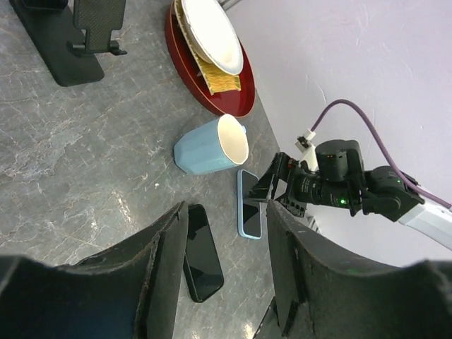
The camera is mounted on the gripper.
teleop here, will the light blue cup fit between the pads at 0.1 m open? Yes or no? Yes
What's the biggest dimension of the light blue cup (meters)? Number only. 0.13
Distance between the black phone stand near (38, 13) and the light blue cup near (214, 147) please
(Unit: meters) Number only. 0.28
